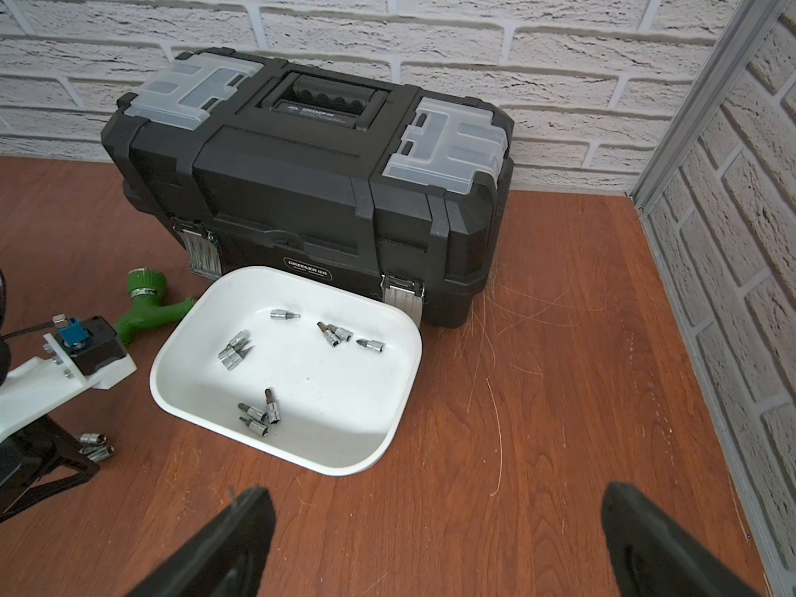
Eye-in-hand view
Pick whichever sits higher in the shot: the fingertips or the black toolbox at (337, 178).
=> the black toolbox at (337, 178)
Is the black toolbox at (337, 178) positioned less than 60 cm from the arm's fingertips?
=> yes
